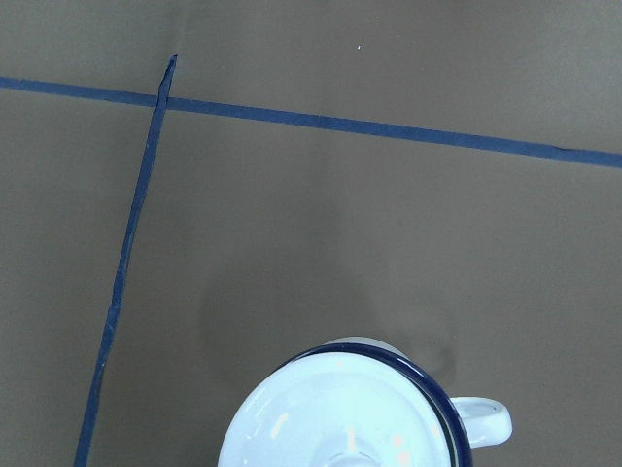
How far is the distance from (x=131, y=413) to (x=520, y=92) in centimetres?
37.2

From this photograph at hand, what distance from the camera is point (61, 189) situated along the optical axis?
37.0 centimetres

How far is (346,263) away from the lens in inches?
12.99

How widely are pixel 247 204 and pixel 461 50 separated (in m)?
0.198

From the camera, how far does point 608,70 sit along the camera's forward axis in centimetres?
32.0

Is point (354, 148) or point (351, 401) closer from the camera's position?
point (351, 401)

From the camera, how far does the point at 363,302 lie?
0.325 metres

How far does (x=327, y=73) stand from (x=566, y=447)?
311mm

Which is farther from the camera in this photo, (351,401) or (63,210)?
(63,210)

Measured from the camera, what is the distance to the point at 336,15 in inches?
13.88

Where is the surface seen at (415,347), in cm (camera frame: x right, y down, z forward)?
(7.3, 7.9, 31.6)

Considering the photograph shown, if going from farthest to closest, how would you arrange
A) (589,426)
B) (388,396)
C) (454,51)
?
(454,51)
(589,426)
(388,396)

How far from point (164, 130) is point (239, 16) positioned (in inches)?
4.36

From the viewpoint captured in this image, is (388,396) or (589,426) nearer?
(388,396)

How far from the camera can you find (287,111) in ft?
1.147

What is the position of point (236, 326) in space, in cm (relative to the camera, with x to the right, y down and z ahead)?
(-5.5, 6.8, 33.6)

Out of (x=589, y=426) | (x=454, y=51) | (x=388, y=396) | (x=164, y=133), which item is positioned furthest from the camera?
(x=164, y=133)

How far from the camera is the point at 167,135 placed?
36.1 cm

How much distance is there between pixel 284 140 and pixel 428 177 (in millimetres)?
112

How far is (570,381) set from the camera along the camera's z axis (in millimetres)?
300

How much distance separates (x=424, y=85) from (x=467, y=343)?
0.190m

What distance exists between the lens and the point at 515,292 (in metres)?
0.311

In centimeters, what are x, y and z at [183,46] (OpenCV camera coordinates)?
(-10.4, -15.4, 36.8)
